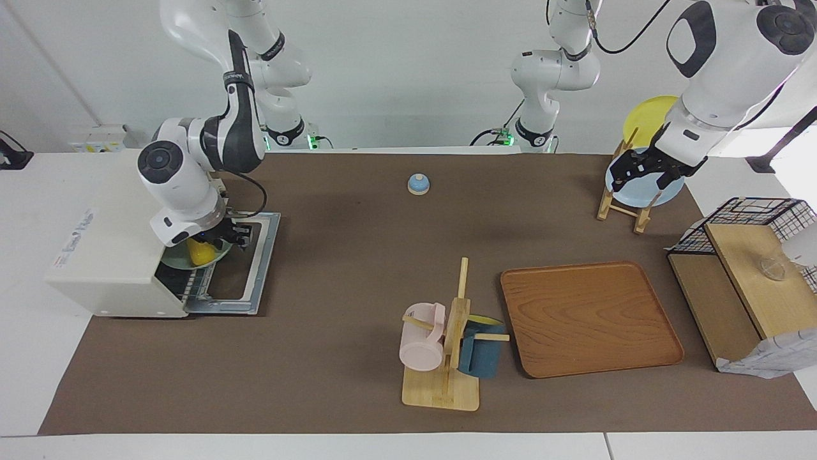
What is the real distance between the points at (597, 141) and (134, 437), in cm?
217.7
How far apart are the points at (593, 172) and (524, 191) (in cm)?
23.7
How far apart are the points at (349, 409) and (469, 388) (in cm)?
25.3
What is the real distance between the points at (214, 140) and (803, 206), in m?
1.203
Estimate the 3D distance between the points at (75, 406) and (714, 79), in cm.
124.8
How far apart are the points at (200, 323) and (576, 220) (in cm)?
100.1
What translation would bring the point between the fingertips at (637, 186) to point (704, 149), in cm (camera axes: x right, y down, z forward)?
-2.5, -3.1, -21.0
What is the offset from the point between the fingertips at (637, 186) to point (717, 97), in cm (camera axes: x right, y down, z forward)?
-3.1, -9.5, -24.0
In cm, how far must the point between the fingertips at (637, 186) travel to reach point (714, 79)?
27.6
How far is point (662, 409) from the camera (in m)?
0.819
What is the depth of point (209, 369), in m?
0.848
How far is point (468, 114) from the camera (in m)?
1.908
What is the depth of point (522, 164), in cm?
122.2
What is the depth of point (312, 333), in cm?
90.2
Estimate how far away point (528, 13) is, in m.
1.505
